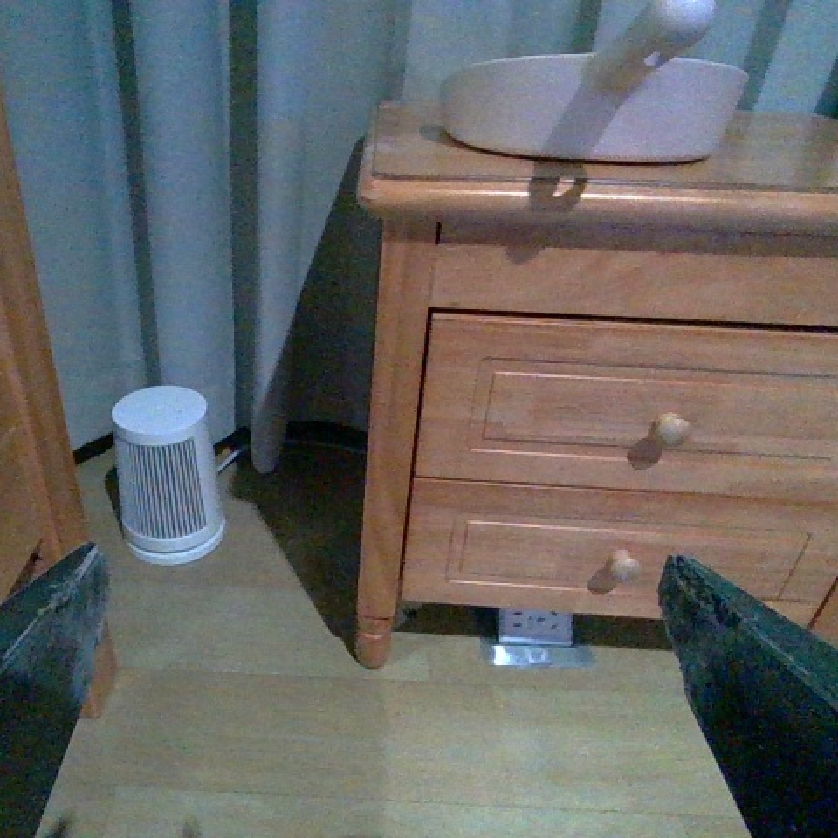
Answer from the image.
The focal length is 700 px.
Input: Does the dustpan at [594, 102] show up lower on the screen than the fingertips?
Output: No
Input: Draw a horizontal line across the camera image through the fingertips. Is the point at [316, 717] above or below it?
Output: Below
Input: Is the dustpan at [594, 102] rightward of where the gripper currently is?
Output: Yes
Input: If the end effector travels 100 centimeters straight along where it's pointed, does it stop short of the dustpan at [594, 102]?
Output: No
